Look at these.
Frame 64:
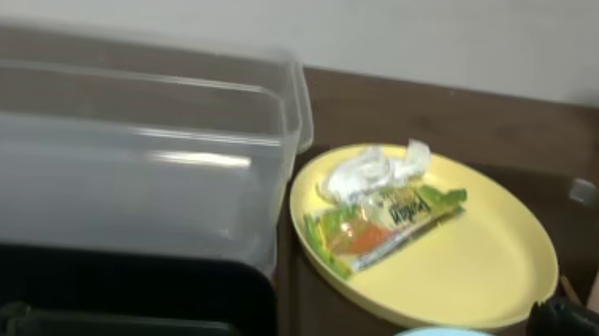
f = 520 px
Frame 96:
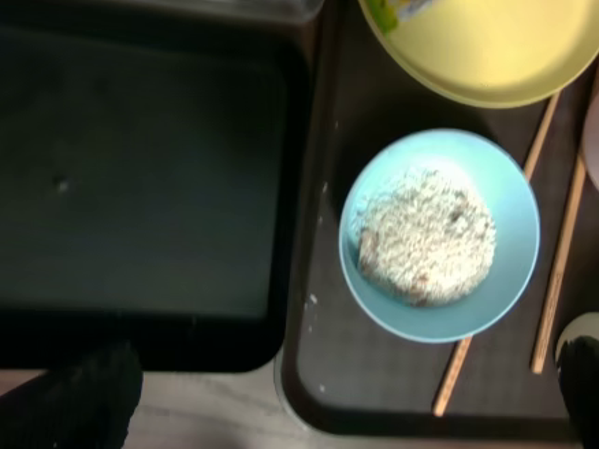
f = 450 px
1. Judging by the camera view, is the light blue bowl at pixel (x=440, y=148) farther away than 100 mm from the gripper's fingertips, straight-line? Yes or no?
Yes
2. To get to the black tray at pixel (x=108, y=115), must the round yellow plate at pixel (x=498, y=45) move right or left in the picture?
left
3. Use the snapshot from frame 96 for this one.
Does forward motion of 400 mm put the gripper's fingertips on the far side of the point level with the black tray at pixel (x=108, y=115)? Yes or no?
Yes
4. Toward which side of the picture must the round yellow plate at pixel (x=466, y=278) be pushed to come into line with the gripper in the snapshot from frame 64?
left
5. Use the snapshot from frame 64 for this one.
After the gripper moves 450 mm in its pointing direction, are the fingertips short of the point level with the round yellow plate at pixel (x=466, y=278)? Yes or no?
No
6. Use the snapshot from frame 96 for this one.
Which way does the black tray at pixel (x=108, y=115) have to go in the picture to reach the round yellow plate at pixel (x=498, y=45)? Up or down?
up
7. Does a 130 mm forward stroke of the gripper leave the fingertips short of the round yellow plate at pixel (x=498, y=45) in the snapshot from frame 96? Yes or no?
Yes
